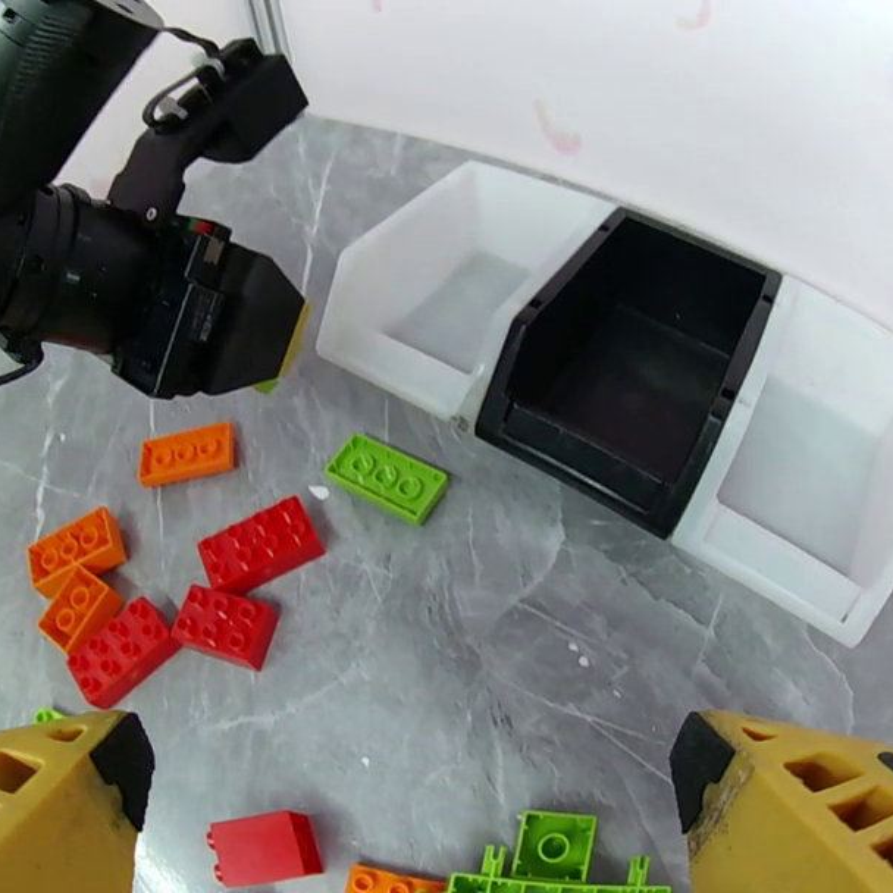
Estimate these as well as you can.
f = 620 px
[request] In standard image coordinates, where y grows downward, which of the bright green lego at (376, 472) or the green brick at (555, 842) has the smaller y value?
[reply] the bright green lego
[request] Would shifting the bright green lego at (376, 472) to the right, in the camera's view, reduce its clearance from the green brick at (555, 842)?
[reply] yes
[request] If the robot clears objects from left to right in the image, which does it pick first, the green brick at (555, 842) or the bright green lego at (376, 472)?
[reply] the bright green lego
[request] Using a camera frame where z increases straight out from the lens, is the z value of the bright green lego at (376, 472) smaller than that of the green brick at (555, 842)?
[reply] no
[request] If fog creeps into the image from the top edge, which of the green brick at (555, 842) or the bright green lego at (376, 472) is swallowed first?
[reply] the bright green lego
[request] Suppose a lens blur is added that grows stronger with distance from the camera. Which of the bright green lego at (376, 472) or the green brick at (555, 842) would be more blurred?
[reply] the bright green lego
